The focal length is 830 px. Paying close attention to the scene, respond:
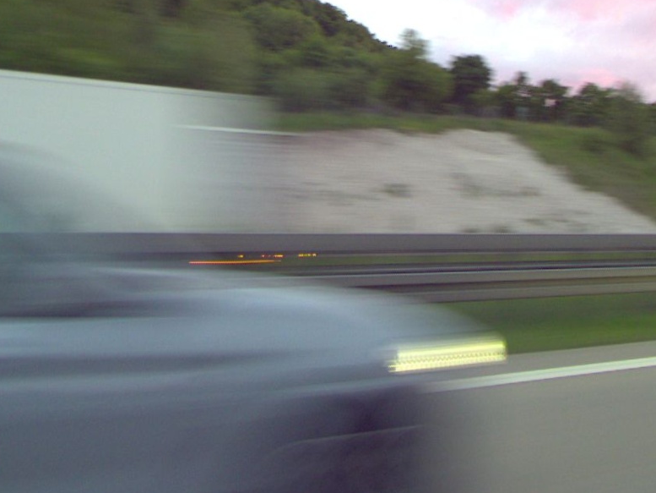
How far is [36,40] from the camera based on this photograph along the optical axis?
40775 mm

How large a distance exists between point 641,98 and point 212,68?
3903 centimetres

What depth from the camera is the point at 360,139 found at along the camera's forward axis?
5655 cm

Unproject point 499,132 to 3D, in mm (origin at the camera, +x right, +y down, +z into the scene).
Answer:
(13618, -8832, 66650)

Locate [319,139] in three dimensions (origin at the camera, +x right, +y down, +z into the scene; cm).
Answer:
(-28, -293, 2355)

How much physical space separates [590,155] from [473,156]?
11442 millimetres

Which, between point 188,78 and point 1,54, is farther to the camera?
point 188,78

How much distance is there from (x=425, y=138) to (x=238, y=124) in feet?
145

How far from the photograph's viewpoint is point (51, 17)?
5121cm

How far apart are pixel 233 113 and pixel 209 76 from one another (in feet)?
100

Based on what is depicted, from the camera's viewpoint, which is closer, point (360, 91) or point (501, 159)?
point (501, 159)

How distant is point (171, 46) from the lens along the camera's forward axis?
52.8m

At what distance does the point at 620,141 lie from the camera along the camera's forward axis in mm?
69914

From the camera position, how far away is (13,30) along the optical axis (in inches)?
1835

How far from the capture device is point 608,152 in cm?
6780

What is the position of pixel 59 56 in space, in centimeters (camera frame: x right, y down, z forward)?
(-1363, -927, 4114)

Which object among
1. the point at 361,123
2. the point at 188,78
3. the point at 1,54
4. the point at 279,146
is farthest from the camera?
the point at 361,123

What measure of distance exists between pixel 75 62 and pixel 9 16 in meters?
10.9

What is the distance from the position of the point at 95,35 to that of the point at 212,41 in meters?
8.93

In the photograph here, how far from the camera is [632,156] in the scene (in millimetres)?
68313

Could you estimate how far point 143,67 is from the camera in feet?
144

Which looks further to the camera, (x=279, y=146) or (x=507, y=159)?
(x=507, y=159)

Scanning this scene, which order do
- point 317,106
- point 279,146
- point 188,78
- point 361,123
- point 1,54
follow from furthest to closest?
point 317,106
point 361,123
point 188,78
point 1,54
point 279,146
